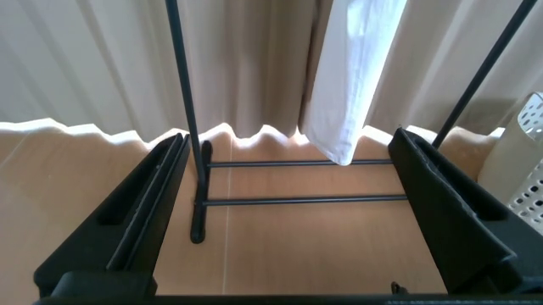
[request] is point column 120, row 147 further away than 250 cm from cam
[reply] no
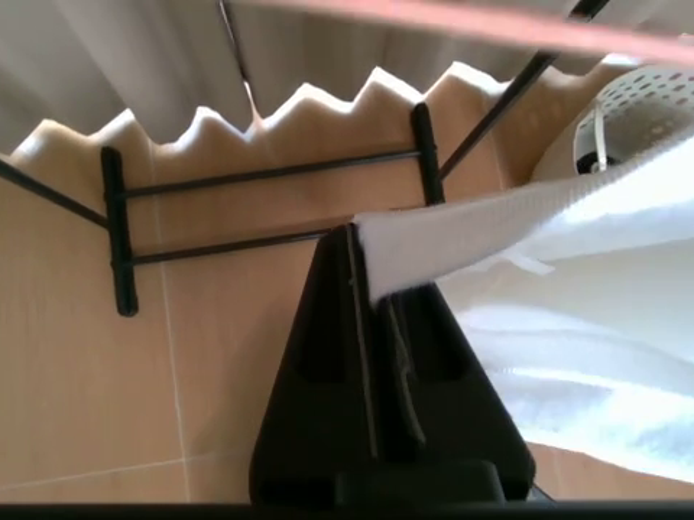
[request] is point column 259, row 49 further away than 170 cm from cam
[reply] no
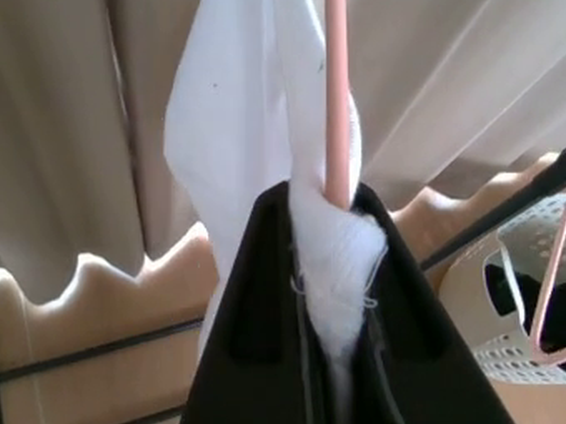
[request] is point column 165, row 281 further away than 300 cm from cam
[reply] no
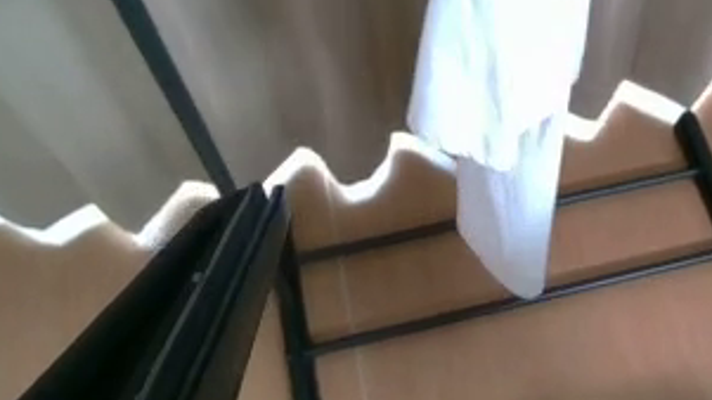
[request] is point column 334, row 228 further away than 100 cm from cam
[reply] yes
